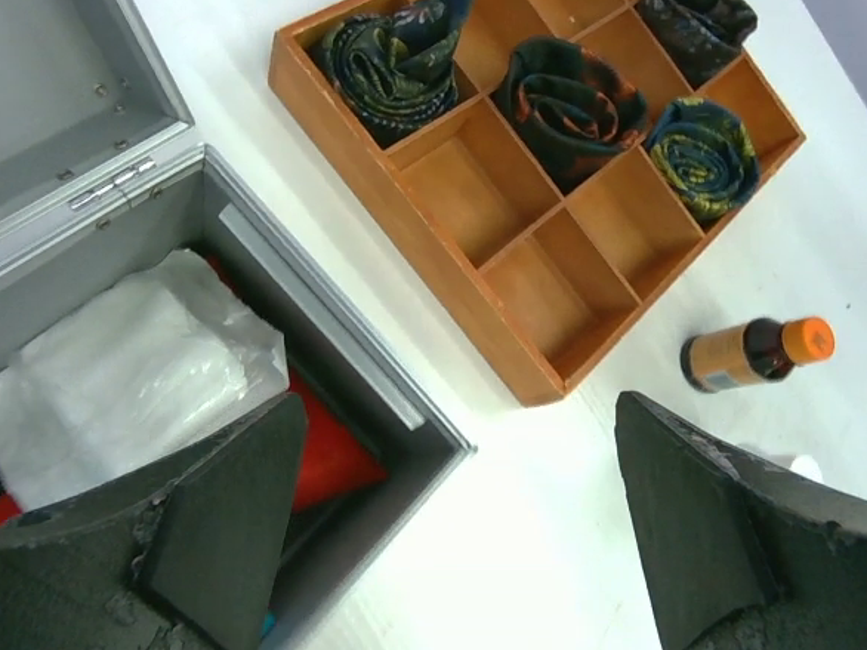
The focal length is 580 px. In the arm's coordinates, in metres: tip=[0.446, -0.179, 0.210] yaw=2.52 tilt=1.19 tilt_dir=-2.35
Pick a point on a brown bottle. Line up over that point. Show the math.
Brown bottle: at (758, 351)
Where the gripper would land: (361, 445)
Gap right in the picture ≈ 0.258 m
Gap up in the picture ≈ 0.066 m
Picture right, in the arm's axes = (cos(yaw), sin(yaw)) = (cos(2.52), sin(2.52)) = (-0.813, 0.582)
Picture up, in the arm's axes = (-sin(yaw), cos(yaw)) = (-0.582, -0.813)
Move = gap right * picture right + gap up * picture up = 0.258 * (-0.813, 0.582) + 0.066 * (-0.582, -0.813) = (-0.248, 0.096) m
Target = tip + move = (0.446, -0.179) + (-0.248, 0.096) = (0.198, -0.083) m
Length of the move = sqrt((-0.248)^2 + 0.096^2) = 0.266 m
Lined up to begin with (within 0.02 m)? 0.266 >= 0.02, so no
